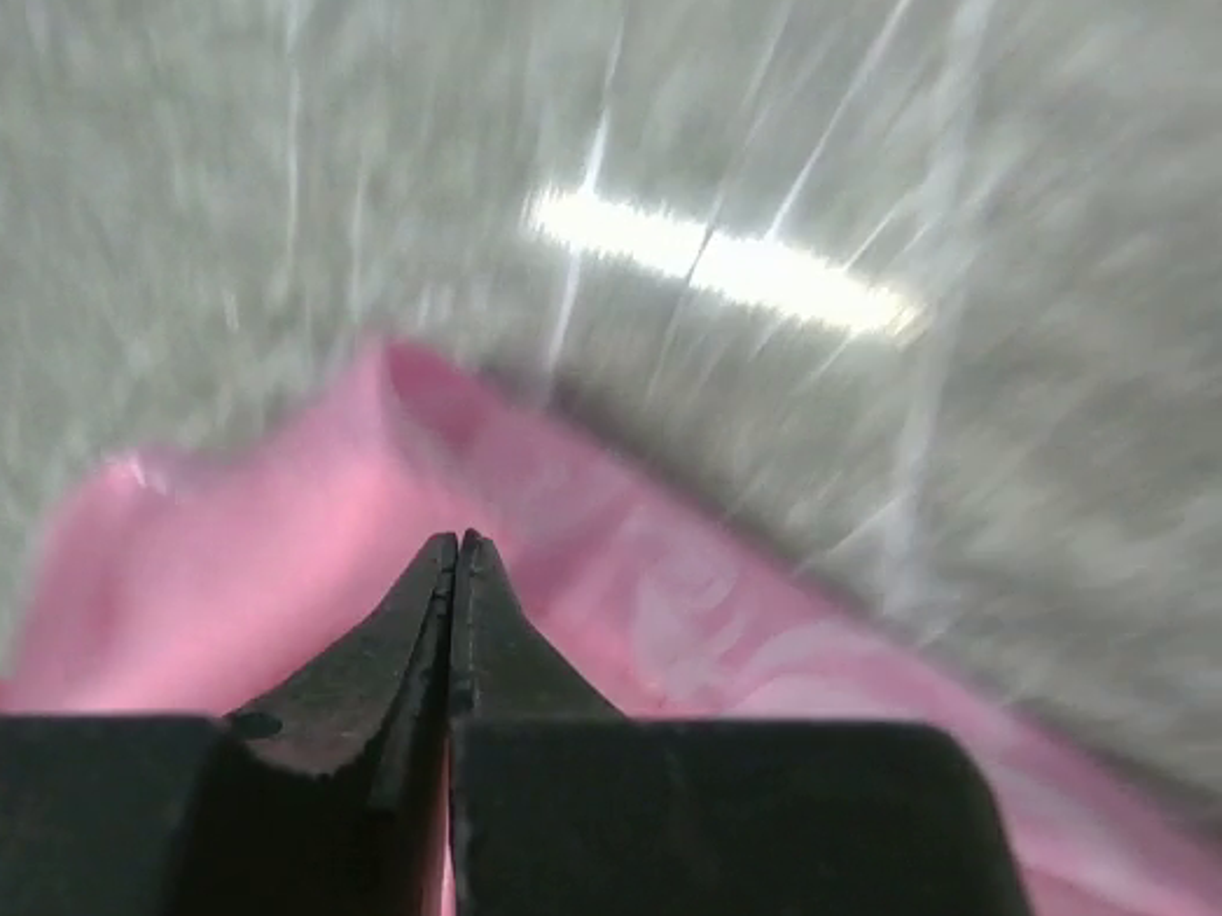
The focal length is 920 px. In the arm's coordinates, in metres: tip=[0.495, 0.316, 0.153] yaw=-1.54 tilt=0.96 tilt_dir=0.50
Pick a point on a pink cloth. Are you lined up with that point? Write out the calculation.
Pink cloth: at (197, 576)
Spot straight below the gripper: (734, 487)
Gap right in the image ~ -0.221 m
Gap up in the image ~ -0.048 m
Image right, in the arm's axes = (cos(yaw), sin(yaw)) = (cos(-1.54), sin(-1.54)) = (0.031, -1.000)
Image up, in the arm's axes = (-sin(yaw), cos(yaw)) = (1.000, 0.031)
Move = gap right * image right + gap up * image up = -0.221 * (0.031, -1.000) + (-0.048) * (1.000, 0.031) = (-0.055, 0.220) m
Goal = tip + move = (0.495, 0.316) + (-0.055, 0.220) = (0.440, 0.536) m
Distance to move = sqrt((-0.055)**2 + 0.220**2) = 0.227 m
Lined up (within 0.02 m)? 0.227 >= 0.02, so no
